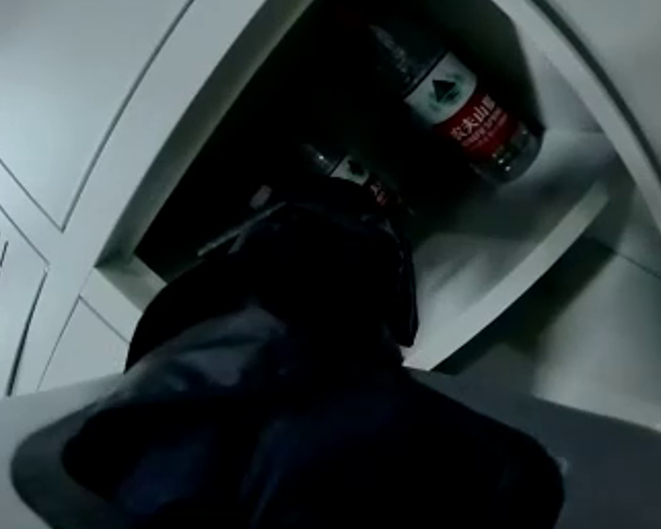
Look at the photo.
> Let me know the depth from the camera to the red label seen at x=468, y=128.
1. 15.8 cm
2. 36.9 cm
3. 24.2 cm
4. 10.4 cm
3
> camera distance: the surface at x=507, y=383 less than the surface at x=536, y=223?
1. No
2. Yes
1
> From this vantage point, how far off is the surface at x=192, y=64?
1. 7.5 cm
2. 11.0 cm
2
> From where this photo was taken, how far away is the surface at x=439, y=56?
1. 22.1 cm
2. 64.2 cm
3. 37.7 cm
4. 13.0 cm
1
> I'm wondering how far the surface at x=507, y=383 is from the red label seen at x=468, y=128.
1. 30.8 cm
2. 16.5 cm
1
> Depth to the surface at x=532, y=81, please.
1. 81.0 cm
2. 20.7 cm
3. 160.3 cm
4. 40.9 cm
2
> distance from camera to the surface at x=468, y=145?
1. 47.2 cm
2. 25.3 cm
2
